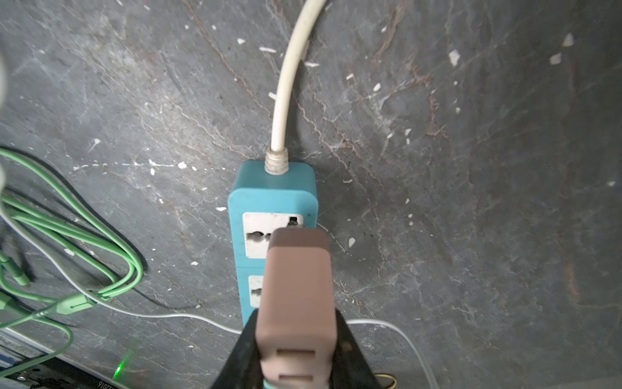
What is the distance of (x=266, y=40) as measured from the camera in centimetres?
10.4

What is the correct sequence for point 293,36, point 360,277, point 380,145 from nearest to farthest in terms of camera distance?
point 293,36
point 380,145
point 360,277

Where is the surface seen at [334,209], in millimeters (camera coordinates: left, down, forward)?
(-25, 10, 155)

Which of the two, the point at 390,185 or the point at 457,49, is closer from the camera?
the point at 457,49

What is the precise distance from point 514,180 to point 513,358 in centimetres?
28.3

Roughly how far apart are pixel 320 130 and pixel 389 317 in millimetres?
204

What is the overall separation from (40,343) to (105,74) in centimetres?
33.3

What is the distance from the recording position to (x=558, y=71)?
11.2 centimetres

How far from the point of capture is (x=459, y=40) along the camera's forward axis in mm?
105

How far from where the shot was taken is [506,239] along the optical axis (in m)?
0.173

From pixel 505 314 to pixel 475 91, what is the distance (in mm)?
239

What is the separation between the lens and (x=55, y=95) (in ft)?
0.377

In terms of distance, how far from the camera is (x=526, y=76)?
11.3 centimetres

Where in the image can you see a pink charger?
[297,286]

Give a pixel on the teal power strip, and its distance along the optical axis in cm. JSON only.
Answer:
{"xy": [273, 191], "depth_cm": 11.1}

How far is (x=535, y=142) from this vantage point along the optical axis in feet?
0.433

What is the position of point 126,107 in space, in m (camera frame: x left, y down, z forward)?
(0.094, -0.045, 0.118)

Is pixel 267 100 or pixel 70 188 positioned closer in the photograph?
pixel 267 100

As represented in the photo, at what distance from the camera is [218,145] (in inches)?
5.12
